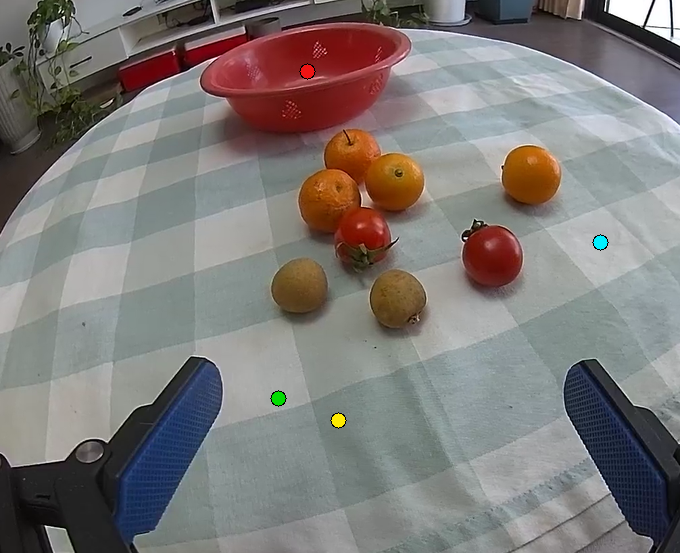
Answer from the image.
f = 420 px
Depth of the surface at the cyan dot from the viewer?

About 217 millimetres.

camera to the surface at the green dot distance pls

About 186 millimetres.

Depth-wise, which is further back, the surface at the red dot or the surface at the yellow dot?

The surface at the red dot.

